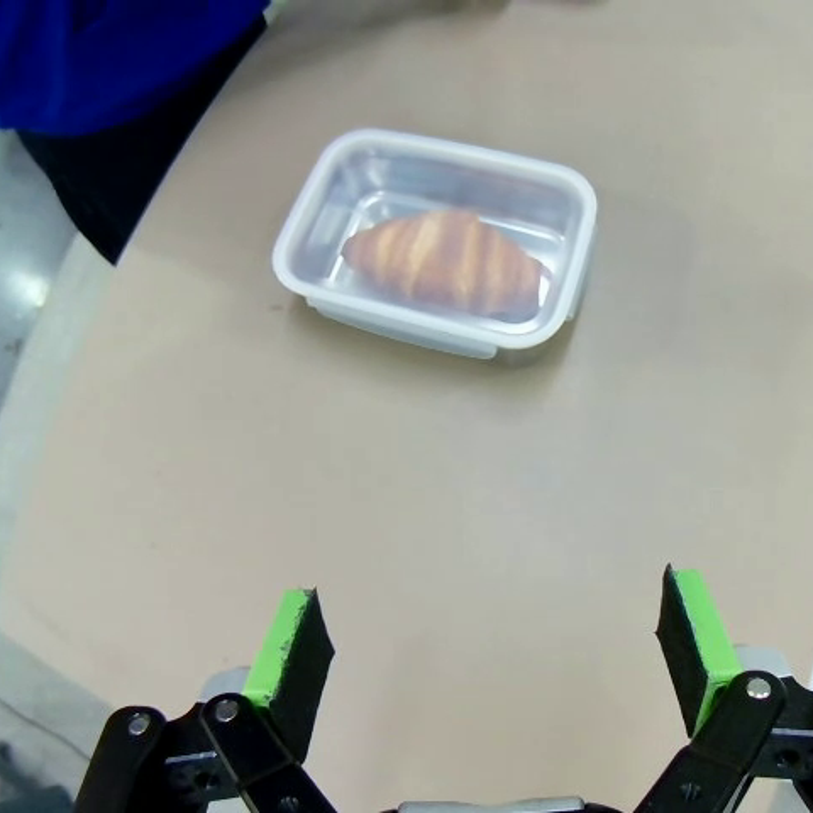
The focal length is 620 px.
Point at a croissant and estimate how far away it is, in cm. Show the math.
Pixel: (436, 258)
Endpoints: (350, 239), (541, 277)
Span in pixels = sqrt((541 - 350)^2 + (277 - 239)^2) = 195 px
True span ≈ 13.5 cm
Depth = focal length * true span / span in pixels = 620 * 13.5 / 195 = 42.9 cm
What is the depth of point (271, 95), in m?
0.490
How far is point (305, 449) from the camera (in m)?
0.399
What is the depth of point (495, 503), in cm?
38.5
